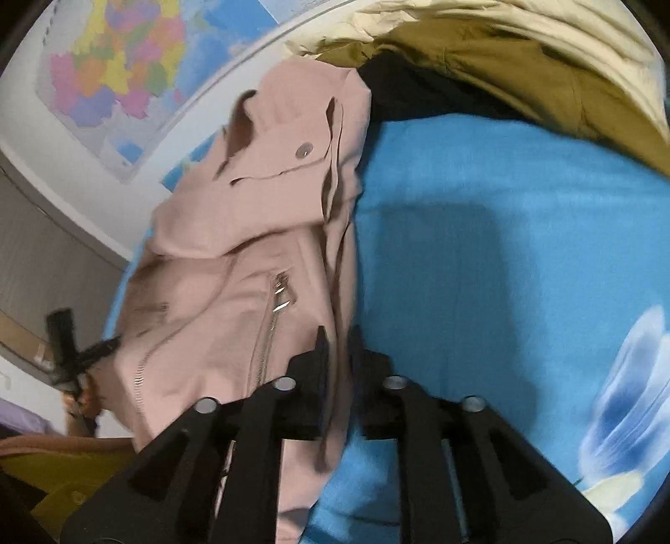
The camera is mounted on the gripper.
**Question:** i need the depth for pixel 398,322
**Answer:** About 12.8 cm.

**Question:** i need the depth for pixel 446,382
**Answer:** About 10.2 cm.

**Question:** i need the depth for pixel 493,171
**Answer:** About 13.9 cm.

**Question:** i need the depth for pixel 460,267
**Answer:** About 12.7 cm.

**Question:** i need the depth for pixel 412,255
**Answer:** About 14.3 cm.

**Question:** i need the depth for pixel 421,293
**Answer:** About 13.0 cm.

